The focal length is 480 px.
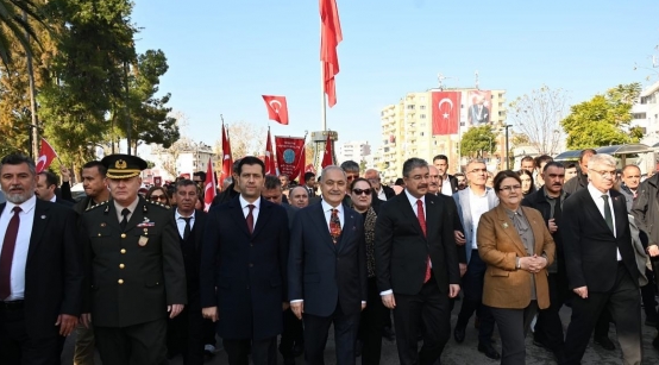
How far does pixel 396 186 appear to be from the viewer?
9610 mm

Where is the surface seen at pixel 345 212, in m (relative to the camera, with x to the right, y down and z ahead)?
(0.15, 0.27, 4.35)

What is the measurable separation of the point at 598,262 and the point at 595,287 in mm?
226

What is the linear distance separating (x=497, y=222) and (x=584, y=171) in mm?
3105

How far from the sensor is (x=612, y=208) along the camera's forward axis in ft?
14.4

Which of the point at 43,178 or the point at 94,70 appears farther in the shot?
the point at 94,70

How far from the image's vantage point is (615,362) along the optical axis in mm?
5018

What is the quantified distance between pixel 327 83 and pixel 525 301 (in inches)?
339

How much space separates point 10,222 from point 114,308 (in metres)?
0.99

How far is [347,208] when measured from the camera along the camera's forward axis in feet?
14.4

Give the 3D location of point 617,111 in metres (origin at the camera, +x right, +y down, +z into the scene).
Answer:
(20.71, -5.12, 34.27)

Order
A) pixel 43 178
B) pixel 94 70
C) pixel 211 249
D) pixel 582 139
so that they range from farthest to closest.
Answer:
pixel 582 139
pixel 94 70
pixel 43 178
pixel 211 249

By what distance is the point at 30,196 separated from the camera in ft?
12.2

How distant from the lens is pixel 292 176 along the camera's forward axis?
35.6ft

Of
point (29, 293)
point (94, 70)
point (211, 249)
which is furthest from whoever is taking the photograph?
point (94, 70)

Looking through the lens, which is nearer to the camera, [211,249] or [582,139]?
[211,249]

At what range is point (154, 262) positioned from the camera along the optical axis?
3830mm

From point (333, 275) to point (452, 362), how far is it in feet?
6.45

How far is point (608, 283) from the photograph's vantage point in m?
4.24

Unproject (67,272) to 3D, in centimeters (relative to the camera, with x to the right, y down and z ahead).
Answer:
(-196, 68, 366)

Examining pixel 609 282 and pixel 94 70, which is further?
pixel 94 70

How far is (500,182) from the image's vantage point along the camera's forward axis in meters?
4.29

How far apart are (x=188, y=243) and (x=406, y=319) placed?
2.32m
